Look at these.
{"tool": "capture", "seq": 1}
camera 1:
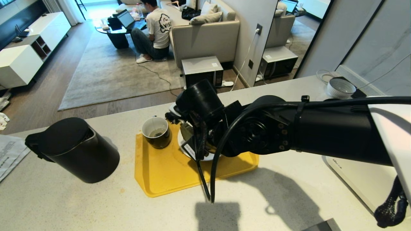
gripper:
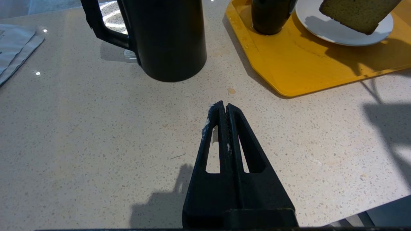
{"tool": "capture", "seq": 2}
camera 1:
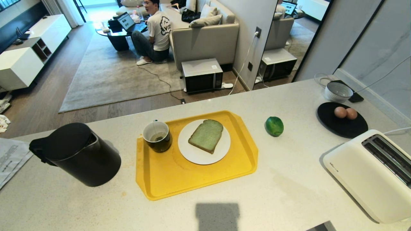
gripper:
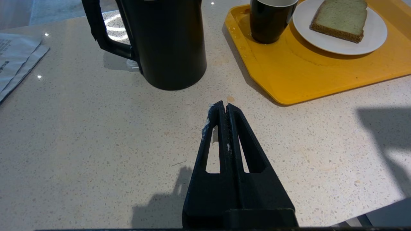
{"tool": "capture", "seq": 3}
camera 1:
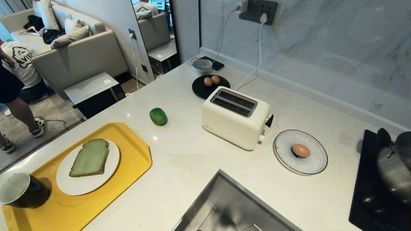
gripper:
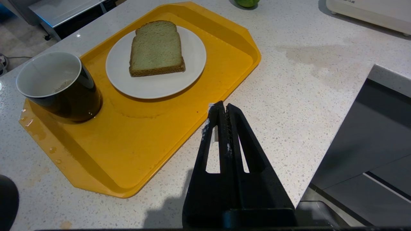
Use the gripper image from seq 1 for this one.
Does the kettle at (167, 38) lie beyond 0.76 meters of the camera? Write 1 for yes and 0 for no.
0
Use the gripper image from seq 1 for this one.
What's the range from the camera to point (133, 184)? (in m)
Estimated at 0.30 meters.
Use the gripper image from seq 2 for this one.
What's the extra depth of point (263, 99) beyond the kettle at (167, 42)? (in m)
Looks like 0.08 meters.
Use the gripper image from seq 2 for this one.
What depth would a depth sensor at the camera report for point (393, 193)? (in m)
About 0.31 meters from the camera.
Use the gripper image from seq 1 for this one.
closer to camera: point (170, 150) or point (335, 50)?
Point (170, 150) is closer.
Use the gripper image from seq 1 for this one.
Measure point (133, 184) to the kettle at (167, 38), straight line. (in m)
Around 0.22 meters, point to point.
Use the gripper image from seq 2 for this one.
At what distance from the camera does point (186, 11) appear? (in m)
It's roughly 0.29 meters from the lens.
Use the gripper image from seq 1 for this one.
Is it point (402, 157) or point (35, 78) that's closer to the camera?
Point (402, 157) is closer to the camera.
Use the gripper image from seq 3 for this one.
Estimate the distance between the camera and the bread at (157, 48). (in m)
Around 0.43 meters.
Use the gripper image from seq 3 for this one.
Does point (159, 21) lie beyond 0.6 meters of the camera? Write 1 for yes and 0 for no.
0
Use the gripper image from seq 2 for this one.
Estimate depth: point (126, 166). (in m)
Around 0.33 meters.
